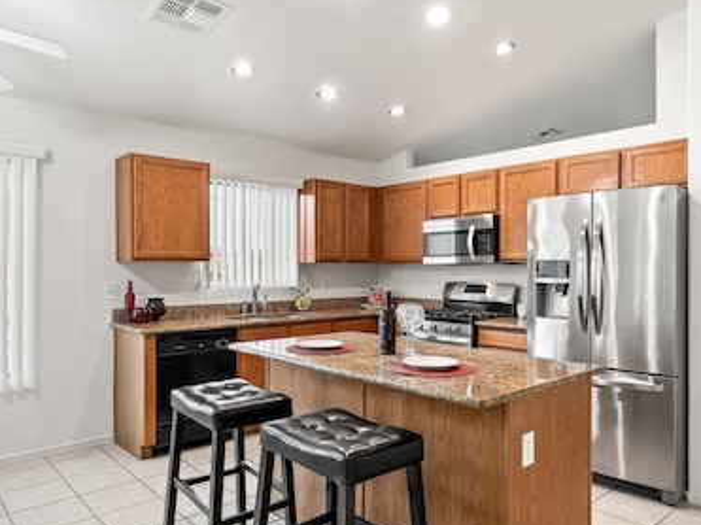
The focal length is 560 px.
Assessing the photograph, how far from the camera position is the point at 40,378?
4.09 metres

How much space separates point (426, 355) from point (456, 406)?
453 mm

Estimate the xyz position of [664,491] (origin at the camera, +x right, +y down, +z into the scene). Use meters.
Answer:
(1.77, 1.29, 3.08)

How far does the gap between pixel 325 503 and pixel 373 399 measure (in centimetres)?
59

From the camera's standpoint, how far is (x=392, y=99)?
4657 mm

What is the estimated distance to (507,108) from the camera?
4905 millimetres

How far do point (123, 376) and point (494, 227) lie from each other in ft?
10.5

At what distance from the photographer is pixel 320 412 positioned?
89.6 inches

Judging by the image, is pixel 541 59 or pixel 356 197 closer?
pixel 541 59

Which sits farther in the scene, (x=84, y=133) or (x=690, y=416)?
(x=84, y=133)

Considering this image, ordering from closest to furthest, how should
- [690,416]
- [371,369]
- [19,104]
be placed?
[371,369]
[690,416]
[19,104]

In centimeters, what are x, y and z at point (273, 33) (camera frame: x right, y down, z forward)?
(-48, -145, 357)

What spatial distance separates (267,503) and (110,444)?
276 centimetres

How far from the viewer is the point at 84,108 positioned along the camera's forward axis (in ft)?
13.9

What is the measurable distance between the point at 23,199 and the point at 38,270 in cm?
51

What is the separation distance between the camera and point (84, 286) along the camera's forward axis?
4287 millimetres

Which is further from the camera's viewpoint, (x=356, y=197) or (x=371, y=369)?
(x=356, y=197)

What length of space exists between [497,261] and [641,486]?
219 centimetres

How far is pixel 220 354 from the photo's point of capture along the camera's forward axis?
14.3 feet

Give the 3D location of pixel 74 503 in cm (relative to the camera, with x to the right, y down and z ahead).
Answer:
(-157, 138, 328)

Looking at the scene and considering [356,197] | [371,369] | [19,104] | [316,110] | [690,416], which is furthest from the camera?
[356,197]

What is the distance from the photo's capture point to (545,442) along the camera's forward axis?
2.06 metres

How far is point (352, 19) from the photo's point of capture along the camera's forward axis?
11.5 feet
